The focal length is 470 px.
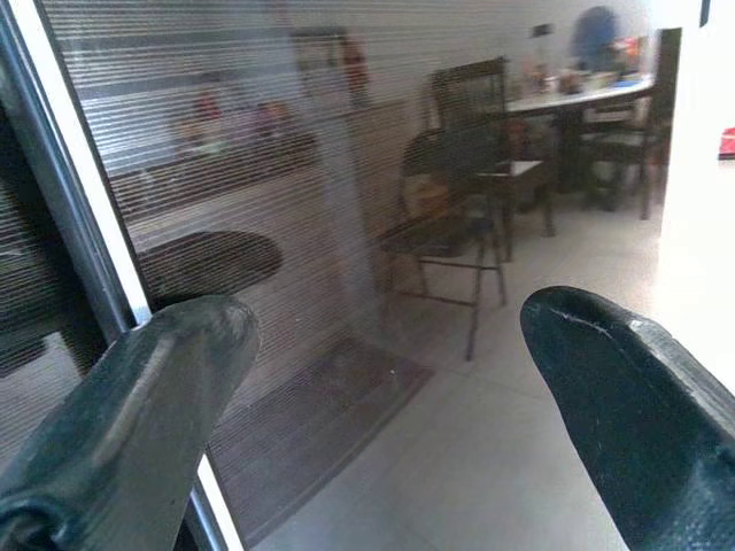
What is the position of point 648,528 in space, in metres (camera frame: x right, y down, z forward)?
(0.042, 0.038, 0.068)

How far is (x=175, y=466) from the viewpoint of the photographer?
0.07m

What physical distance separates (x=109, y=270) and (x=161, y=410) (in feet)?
0.14

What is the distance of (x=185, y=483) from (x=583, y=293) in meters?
0.08

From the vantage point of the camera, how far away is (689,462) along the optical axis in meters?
0.06

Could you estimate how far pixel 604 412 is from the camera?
7.3 centimetres

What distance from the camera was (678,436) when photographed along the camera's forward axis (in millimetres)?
61

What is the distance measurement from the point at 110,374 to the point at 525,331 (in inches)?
3.00

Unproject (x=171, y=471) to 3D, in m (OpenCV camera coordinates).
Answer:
(-0.028, 0.029, 0.067)

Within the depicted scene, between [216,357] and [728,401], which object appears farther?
[216,357]

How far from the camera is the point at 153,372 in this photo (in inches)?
2.58

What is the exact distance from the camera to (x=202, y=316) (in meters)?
0.08

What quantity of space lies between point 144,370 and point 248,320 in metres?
0.04

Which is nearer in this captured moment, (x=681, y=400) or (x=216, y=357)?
(x=681, y=400)

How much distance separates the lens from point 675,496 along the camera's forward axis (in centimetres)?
6.6

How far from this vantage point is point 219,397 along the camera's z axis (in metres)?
0.09

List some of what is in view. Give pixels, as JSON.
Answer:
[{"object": "dark glossy fridge door", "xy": [287, 230]}]
